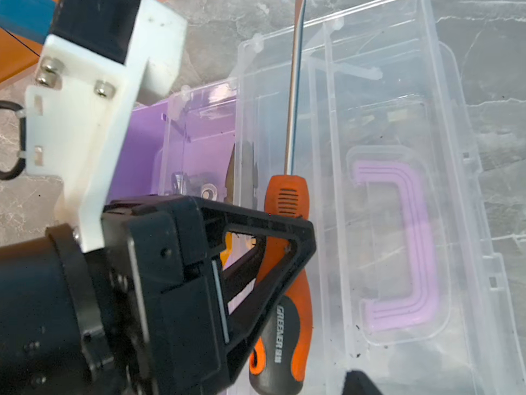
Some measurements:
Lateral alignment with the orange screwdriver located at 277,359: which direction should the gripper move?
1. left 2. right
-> 2
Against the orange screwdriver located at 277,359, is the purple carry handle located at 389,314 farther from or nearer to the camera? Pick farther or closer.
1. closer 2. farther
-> 2
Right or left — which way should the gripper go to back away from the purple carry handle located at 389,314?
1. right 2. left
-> 2
